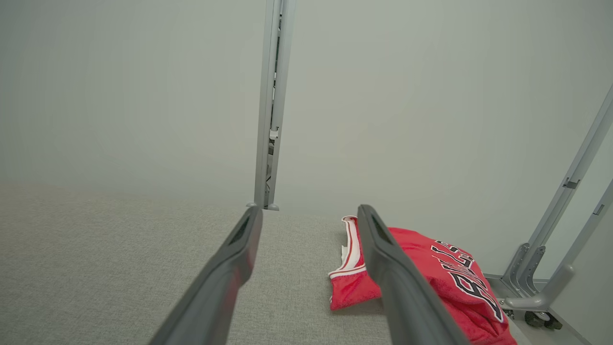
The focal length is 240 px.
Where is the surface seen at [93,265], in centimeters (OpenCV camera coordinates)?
(-26.6, 11.8, 28.5)

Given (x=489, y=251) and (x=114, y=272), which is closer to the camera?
(x=114, y=272)

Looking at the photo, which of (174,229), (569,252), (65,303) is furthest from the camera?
(569,252)

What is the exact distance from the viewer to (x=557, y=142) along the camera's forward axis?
69.5cm

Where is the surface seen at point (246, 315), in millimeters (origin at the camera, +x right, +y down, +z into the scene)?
(-64, 154, 250)

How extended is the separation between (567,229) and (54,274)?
53.32 inches

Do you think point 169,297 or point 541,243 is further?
point 541,243

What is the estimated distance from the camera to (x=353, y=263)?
32.4cm

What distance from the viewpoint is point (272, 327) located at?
24.3cm

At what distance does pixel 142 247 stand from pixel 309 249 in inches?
9.46

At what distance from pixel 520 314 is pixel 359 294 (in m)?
0.88

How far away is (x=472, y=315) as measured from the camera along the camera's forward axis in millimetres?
257

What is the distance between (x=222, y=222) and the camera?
1.377 feet

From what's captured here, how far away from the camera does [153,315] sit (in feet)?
0.77

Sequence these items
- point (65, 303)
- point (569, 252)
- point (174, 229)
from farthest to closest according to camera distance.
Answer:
point (569, 252) → point (174, 229) → point (65, 303)

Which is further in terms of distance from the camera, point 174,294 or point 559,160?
point 559,160

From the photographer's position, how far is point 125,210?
423 millimetres

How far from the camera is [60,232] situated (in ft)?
1.12

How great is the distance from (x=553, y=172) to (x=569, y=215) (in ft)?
0.67

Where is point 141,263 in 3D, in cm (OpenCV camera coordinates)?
(-21.2, 11.9, 29.9)

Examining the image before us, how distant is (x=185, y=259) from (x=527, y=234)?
1.09m

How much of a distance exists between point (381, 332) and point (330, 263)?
110mm

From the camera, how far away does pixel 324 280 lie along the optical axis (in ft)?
1.03
